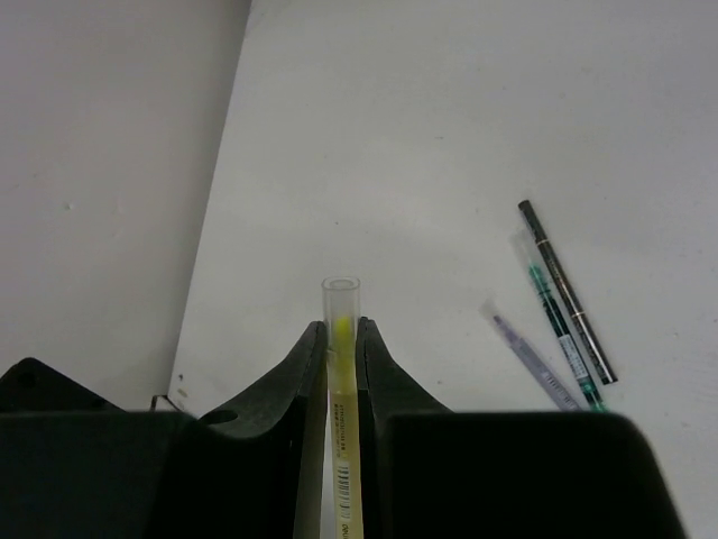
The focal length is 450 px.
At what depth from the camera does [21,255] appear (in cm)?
56.1

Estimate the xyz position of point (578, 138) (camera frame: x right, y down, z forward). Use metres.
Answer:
(0.156, -0.096, 0.316)

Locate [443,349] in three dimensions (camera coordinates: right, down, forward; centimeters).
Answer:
(6.9, 6.4, 37.2)

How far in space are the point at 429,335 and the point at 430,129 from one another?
18.6 centimetres

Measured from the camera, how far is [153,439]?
3.2 cm

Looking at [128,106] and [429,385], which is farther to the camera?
[128,106]

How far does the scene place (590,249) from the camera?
0.302m

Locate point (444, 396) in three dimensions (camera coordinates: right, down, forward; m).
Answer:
(0.069, 0.102, 0.366)

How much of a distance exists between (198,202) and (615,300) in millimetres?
617

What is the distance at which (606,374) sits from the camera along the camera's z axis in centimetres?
28.2

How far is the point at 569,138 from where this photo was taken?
0.320 meters

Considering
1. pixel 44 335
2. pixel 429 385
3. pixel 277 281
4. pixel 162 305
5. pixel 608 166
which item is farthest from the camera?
pixel 162 305

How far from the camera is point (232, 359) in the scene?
22.95 inches

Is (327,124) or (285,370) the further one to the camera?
(327,124)

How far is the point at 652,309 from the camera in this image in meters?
0.274

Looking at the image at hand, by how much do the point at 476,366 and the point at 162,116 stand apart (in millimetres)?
577

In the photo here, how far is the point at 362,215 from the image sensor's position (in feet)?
1.481

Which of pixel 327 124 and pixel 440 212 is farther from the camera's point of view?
pixel 327 124

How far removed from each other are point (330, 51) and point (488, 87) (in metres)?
0.229

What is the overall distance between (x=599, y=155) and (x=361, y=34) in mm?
301

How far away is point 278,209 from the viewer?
550mm

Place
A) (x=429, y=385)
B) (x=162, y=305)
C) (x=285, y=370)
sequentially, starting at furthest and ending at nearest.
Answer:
1. (x=162, y=305)
2. (x=429, y=385)
3. (x=285, y=370)

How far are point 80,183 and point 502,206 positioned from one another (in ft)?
1.810
